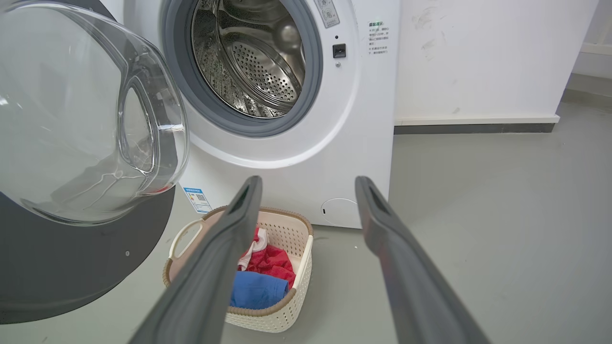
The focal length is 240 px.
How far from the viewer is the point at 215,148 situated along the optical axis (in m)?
0.620

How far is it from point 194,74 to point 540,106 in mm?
1223

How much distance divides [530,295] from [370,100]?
0.542 metres

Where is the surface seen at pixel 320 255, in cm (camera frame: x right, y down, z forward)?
(4.5, 23.4, 64.3)

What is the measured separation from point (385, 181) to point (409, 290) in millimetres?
494

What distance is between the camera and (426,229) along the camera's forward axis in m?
0.660

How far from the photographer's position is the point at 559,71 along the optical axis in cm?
79.6

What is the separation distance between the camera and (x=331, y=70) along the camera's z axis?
0.437 m

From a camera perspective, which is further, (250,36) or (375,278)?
(250,36)

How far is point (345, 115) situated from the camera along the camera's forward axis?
18.27 inches

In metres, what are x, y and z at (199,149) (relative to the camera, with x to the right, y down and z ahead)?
(-0.274, -0.054, 0.617)

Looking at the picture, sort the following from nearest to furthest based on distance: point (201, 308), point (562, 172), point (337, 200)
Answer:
point (201, 308) < point (337, 200) < point (562, 172)

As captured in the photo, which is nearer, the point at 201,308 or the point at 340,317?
the point at 201,308

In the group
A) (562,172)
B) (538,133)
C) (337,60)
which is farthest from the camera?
(538,133)

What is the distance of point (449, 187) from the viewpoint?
774mm

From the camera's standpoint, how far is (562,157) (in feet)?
2.589

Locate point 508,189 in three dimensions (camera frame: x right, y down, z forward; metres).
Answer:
(0.643, 0.061, 0.723)

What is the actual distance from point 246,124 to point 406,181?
0.585 metres

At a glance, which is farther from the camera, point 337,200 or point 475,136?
point 475,136

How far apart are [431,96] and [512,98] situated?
299 mm

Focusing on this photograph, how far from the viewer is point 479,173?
0.800m

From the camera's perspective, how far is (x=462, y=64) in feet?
2.845

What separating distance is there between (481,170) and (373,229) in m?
0.937
